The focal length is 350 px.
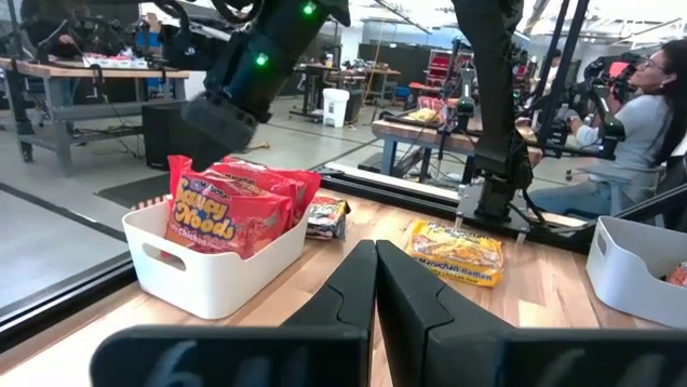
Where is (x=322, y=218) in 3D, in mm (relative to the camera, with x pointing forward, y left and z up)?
(533, 32, -39)

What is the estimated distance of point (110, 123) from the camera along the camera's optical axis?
3655mm

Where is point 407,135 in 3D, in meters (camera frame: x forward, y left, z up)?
(1.711, -0.315, 0.282)

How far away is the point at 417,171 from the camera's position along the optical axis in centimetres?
295.1

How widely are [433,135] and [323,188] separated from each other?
105.9cm

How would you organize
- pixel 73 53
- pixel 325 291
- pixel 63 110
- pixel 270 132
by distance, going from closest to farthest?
1. pixel 325 291
2. pixel 63 110
3. pixel 73 53
4. pixel 270 132

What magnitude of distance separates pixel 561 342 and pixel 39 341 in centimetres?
40.7

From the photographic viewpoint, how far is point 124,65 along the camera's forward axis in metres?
3.260

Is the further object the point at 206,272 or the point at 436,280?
the point at 206,272

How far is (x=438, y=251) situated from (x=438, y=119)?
150.5 centimetres

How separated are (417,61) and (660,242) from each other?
5.271 meters

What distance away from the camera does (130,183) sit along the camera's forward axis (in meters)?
2.911

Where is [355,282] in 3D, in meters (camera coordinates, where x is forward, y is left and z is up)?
(0.075, -0.003, -0.019)

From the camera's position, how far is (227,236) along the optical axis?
38.3cm

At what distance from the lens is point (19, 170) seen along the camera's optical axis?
2.913 m

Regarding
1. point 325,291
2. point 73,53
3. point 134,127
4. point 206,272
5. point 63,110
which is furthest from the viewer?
point 134,127

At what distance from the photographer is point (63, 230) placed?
6.905 ft

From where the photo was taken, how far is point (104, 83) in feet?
10.353

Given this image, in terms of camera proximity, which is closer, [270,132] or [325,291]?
[325,291]

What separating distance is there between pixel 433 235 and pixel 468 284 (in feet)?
0.300

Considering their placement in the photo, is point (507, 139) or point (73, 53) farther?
point (73, 53)

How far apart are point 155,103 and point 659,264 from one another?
144.99 inches

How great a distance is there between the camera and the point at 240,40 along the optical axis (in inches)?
11.97
